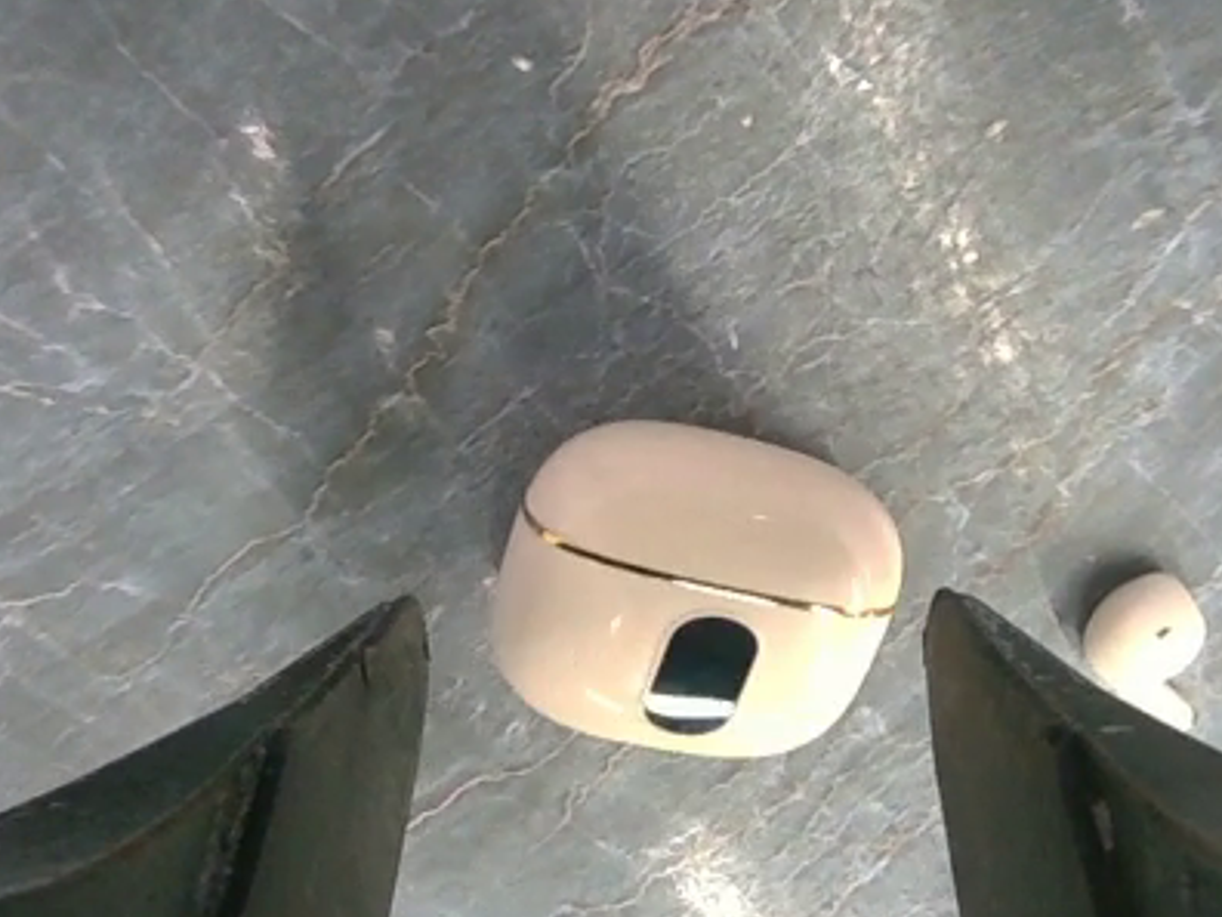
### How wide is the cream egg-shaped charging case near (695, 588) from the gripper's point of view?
5.1 cm

